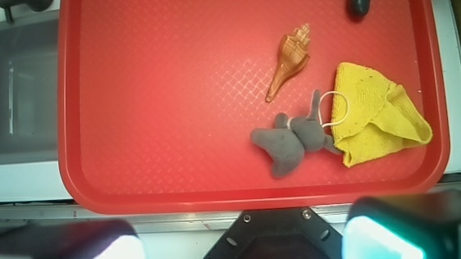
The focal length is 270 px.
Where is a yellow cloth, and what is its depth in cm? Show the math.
Position in the image: (383, 124)
Opposite edges: (361, 65), (388, 153)
Span in the image = sqrt((388 - 361)^2 + (153 - 65)^2) = 92 px
Real span: about 9.4 cm
Depth = focal length * real span / span in the image = 270 * 9.4 / 92 = 27.6 cm
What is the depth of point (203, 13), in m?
0.304
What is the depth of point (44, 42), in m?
0.326
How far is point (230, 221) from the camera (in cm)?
29.1
